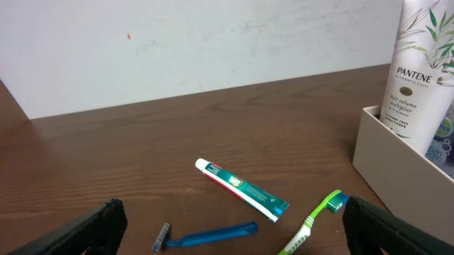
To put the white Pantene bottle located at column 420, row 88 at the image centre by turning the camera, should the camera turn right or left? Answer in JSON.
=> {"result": "right"}
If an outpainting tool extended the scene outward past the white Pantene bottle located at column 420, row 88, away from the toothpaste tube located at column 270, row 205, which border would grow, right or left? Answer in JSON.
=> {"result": "right"}
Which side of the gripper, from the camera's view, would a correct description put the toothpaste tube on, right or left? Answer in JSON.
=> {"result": "right"}
